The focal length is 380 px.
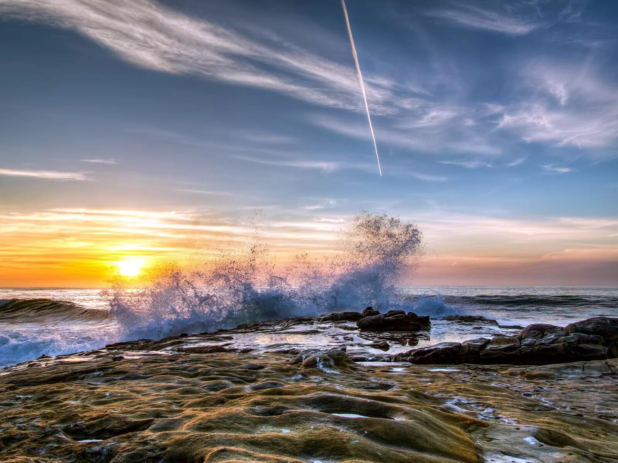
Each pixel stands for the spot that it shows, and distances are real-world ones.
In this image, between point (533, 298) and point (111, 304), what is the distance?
33872 millimetres

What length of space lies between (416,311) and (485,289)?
57.0 m

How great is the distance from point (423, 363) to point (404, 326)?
7.26m

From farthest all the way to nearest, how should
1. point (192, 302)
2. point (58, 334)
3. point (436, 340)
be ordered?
point (192, 302), point (58, 334), point (436, 340)

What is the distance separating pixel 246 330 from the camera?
16037mm

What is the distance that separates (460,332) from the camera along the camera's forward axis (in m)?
14.3

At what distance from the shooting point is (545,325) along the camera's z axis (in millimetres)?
10537

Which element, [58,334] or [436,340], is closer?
[436,340]

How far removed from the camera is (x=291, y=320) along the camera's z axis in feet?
62.6

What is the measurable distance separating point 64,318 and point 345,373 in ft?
77.9

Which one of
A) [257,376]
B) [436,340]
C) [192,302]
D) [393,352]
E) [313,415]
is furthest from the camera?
[192,302]

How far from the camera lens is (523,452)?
3111 millimetres

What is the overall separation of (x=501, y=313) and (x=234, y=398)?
24082mm

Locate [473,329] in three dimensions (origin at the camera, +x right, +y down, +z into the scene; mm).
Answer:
(6358, 3836, 15168)

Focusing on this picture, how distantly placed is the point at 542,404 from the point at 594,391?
5.09 feet

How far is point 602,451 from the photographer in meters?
3.34

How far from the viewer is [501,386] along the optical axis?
20.0ft

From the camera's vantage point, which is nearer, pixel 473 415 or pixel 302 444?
pixel 302 444

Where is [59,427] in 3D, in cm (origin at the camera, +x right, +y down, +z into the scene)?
(-229, 180, 339)

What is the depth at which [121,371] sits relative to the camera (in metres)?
6.33

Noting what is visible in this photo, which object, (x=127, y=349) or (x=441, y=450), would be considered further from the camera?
(x=127, y=349)

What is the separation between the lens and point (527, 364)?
852 cm

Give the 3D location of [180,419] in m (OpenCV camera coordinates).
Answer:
(-1.17, 1.72, 3.42)
